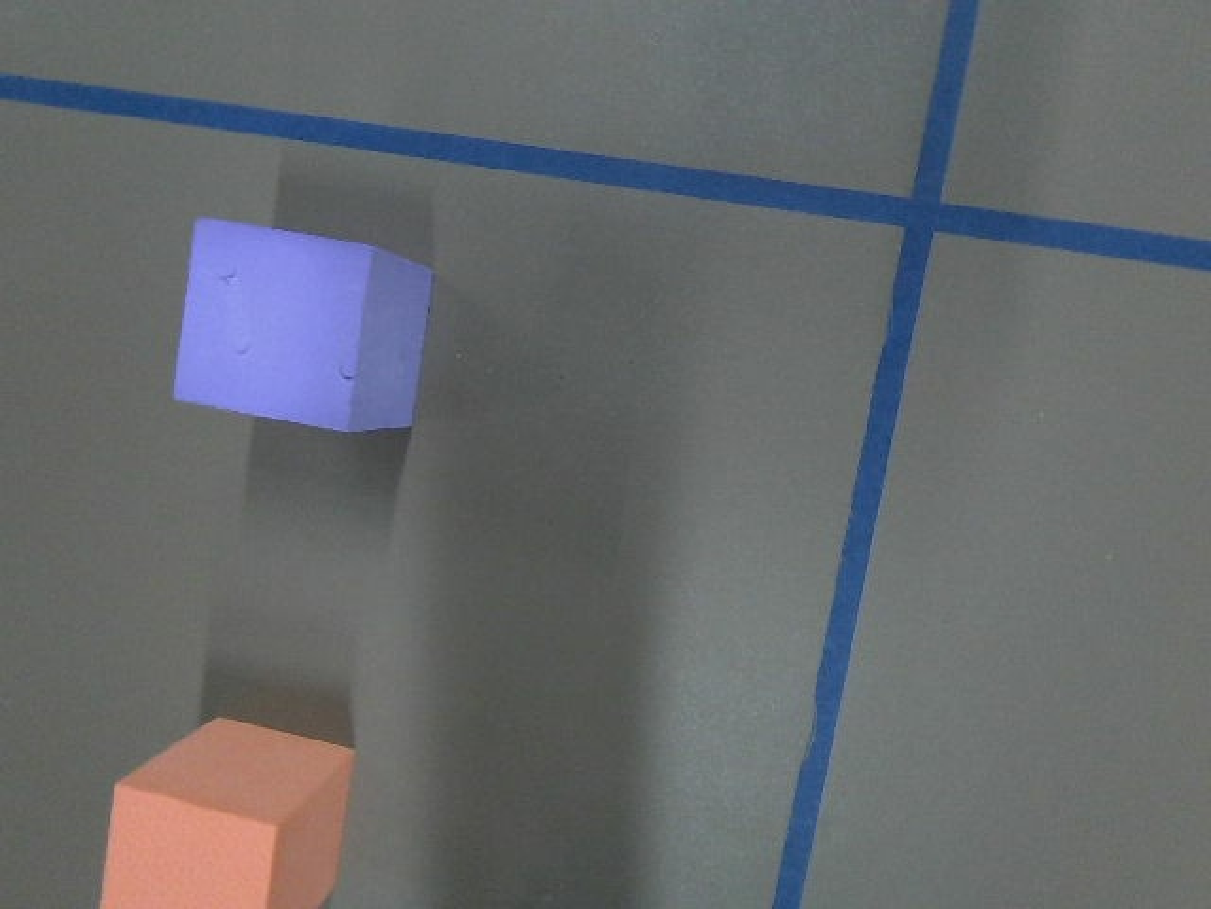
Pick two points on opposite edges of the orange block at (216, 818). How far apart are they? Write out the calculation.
True size ≈ 8.4 cm
Edge pixels: (113, 808), (341, 831)
Size in the image = √((341 - 113)² + (831 - 808)²) = 229 px
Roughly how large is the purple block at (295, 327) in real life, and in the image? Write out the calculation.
True size ≈ 8.0 cm
Edge pixels: (185, 309), (420, 348)
Size in the image = √((420 - 185)² + (348 - 309)²) = 238 px
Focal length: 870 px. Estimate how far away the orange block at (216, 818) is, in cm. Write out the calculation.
Distance from the camera = focal length × true size / size in the image = 870 × 8.4 / 229 = 31.9 cm
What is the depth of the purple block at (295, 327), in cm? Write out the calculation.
Distance from the camera = focal length × true size / size in the image = 870 × 8.0 / 238 = 29.2 cm
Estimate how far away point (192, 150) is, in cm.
34.3
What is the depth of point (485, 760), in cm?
34.5
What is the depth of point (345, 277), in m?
0.276
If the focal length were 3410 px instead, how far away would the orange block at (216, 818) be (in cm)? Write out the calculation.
Distance from the camera = focal length × true size / size in the image = 3410 × 8.4 / 229 = 125.1 cm
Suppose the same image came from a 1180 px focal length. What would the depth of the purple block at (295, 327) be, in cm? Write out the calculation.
Distance from the camera = focal length × true size / size in the image = 1180 × 8.0 / 238 = 39.7 cm
